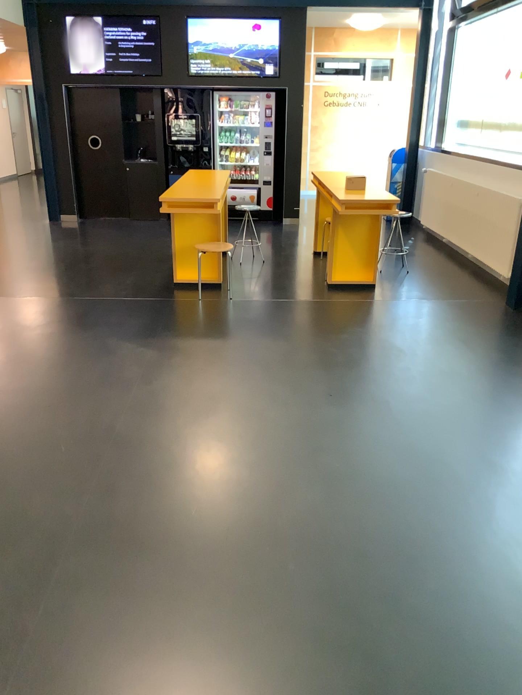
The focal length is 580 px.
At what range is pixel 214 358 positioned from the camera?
3926 mm

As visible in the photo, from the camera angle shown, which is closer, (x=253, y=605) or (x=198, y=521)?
(x=253, y=605)

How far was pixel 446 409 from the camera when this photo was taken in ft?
10.8

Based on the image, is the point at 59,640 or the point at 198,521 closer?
the point at 59,640

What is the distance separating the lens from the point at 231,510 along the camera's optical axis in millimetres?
2438

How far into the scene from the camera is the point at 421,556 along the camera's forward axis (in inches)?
86.1

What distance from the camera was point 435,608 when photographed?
1958 mm

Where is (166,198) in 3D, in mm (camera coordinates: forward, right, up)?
(4926, -801, 1209)

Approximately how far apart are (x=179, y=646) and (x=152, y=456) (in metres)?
1.11

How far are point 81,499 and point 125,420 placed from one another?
0.69 metres

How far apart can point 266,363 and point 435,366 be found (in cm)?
112

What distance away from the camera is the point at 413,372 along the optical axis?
3.75 m

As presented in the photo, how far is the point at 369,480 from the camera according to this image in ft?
8.65

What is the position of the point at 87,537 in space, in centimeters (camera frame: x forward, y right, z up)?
(226, -68, -77)

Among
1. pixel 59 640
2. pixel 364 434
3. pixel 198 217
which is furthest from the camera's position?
pixel 198 217

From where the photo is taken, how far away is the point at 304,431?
305 centimetres

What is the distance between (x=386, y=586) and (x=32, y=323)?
11.3ft

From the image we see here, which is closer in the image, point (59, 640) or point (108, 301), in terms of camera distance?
point (59, 640)

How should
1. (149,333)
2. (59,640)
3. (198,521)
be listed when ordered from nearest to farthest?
(59,640), (198,521), (149,333)

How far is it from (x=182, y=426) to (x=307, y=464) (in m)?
0.73

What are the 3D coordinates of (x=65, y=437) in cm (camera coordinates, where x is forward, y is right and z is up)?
(294, -99, -49)

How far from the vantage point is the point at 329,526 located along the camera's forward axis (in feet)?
7.67

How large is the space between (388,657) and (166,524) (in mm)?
992
